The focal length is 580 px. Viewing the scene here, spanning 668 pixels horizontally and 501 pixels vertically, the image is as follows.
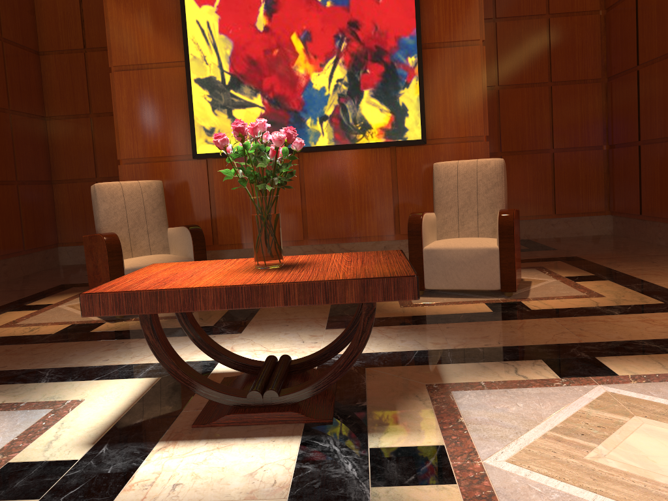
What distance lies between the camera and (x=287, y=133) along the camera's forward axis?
87.9 inches

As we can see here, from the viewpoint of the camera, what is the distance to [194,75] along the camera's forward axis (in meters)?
4.90

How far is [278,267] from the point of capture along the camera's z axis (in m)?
2.32

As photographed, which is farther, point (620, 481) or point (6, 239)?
point (6, 239)

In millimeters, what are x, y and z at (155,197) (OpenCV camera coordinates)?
(-1423, -240, 4611)

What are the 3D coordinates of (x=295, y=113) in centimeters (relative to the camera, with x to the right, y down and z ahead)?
(-33, -97, 489)

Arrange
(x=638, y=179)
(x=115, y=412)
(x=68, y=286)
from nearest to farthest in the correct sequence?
1. (x=115, y=412)
2. (x=68, y=286)
3. (x=638, y=179)

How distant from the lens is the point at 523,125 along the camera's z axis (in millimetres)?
7018

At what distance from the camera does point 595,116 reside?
6.97m

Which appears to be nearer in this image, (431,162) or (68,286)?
(431,162)

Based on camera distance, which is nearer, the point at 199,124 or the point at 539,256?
the point at 199,124

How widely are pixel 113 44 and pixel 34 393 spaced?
337 centimetres

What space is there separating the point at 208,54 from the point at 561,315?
3.45 meters

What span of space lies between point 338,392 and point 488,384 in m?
0.62

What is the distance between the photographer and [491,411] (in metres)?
2.10

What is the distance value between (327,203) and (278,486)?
3.48 metres

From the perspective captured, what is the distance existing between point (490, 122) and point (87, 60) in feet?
16.6

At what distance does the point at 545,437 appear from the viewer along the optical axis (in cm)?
187

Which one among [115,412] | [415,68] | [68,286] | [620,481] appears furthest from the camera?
[68,286]

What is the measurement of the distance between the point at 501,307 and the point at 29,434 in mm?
2692

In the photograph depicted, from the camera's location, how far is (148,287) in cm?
203

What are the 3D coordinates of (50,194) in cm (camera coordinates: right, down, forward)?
(-357, -42, 727)

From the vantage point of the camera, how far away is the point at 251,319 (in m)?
3.76
